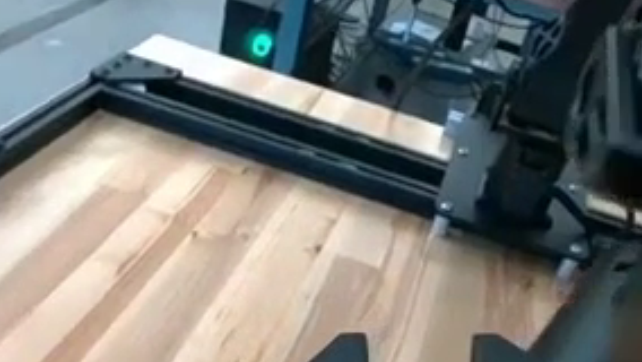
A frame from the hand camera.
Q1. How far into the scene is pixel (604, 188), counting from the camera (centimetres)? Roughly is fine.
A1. 17 centimetres.

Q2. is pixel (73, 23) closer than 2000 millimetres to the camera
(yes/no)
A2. No.

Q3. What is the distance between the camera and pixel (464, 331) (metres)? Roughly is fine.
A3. 0.49 metres.

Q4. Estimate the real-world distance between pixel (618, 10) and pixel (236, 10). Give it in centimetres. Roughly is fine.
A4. 171 centimetres.

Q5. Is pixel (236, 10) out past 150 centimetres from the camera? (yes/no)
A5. Yes.

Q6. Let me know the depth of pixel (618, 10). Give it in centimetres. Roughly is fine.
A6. 46 centimetres.

